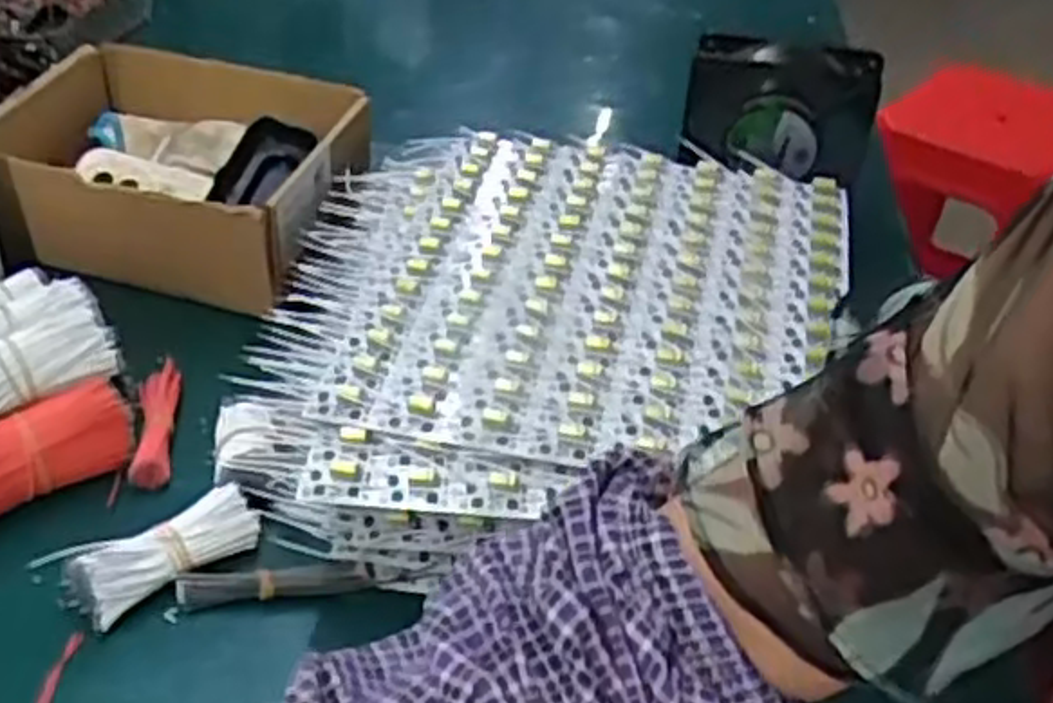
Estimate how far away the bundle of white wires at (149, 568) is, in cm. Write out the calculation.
Endpoints: (65, 599), (260, 518)
Physical span ≈ 10.0 cm
Apparent span = √((260 - 65)² + (599 - 518)²) = 211 px
Focal length ≈ 1140 px
Distance = focal length × physical span / apparent span = 1140 × 10.0 / 211 = 54.0 cm
